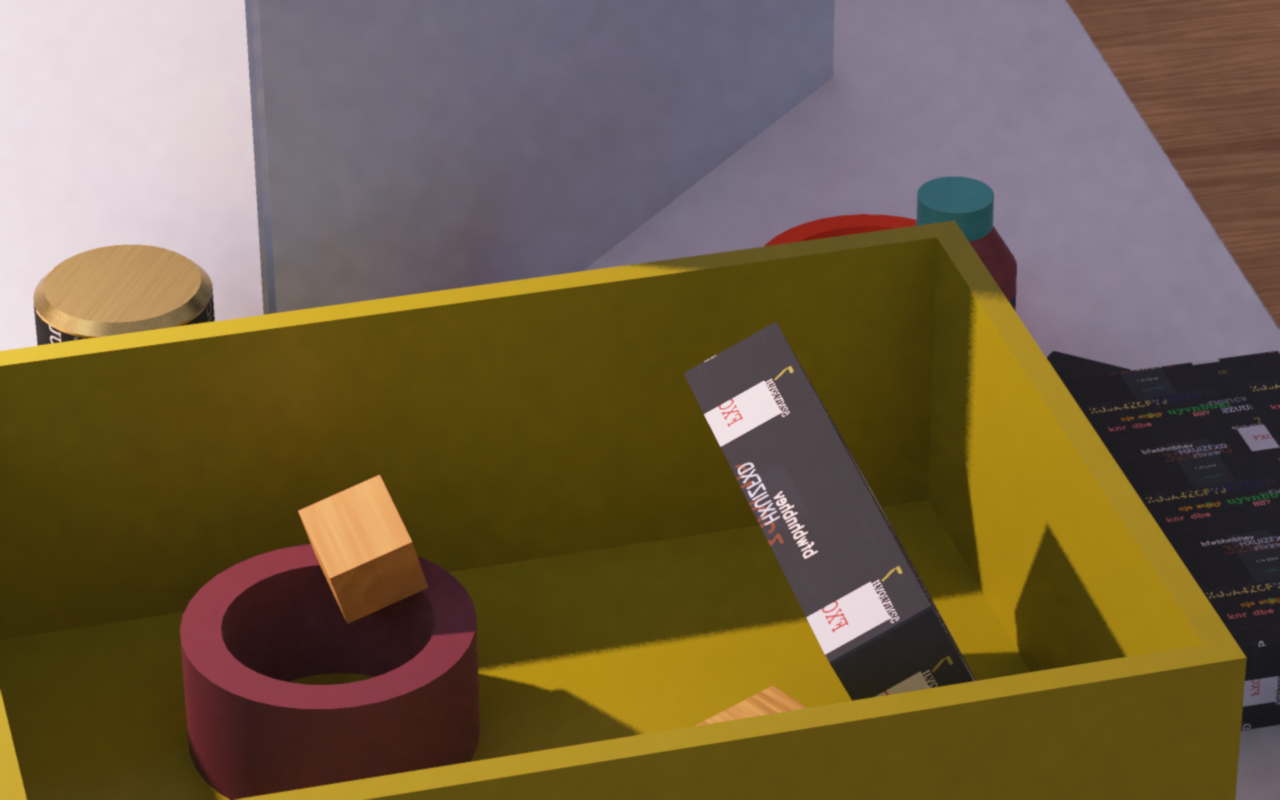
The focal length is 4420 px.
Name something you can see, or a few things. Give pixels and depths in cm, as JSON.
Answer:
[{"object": "cube", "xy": [363, 549], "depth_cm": 155.7}]

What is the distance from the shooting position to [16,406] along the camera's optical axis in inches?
62.73

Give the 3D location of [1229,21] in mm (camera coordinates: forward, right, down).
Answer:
(3955, 527, -339)

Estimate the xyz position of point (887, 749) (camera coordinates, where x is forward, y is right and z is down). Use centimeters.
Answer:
(140.2, 7.8, 11.1)

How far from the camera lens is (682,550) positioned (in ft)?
5.544

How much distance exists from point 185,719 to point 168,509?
83mm

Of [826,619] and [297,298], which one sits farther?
[297,298]

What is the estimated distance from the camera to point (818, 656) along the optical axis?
1.629 metres

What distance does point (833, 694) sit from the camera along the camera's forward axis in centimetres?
160.8

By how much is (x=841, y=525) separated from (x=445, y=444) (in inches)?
9.07

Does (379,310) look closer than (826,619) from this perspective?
No

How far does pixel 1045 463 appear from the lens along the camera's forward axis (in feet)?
5.136

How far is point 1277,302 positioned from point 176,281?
2016 millimetres

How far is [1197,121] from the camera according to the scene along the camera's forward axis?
12.442ft

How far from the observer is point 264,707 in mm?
1524

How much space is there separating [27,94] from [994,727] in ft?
1.657

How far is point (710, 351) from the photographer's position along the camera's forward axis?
1658 millimetres
